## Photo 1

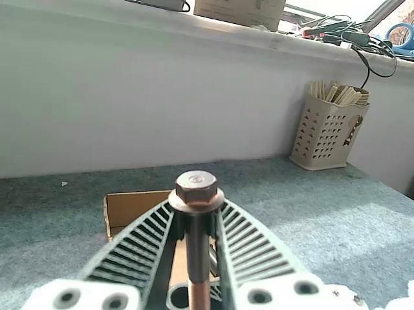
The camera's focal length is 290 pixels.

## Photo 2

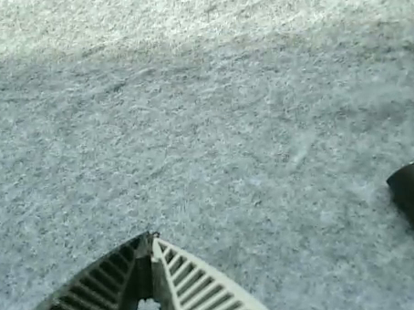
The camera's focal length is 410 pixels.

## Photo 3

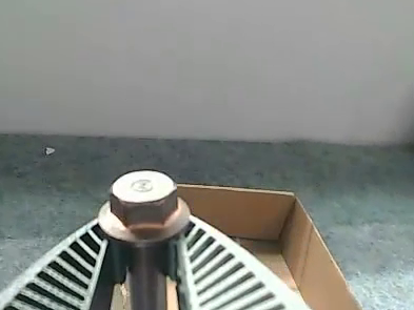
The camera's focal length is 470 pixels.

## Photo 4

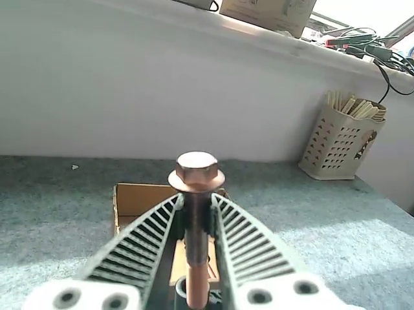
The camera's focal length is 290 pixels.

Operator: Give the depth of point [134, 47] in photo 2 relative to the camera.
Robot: 204 mm
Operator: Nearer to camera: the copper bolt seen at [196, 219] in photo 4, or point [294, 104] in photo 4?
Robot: the copper bolt seen at [196, 219] in photo 4
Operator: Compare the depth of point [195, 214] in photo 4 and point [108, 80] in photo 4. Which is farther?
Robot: point [108, 80] in photo 4
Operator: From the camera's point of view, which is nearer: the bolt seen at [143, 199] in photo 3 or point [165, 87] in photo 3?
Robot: the bolt seen at [143, 199] in photo 3
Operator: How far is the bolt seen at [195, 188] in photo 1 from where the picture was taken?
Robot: 114 mm
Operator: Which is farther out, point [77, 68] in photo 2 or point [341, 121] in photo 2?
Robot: point [77, 68] in photo 2
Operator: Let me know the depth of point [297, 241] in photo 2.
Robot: 157 mm
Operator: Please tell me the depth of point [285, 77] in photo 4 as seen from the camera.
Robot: 580 mm
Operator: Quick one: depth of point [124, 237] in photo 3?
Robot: 109 mm
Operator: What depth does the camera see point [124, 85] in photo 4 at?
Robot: 461 mm
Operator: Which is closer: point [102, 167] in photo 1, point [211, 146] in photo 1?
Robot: point [102, 167] in photo 1
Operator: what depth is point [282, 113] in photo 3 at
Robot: 580 mm
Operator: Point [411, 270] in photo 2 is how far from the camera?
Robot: 149 mm
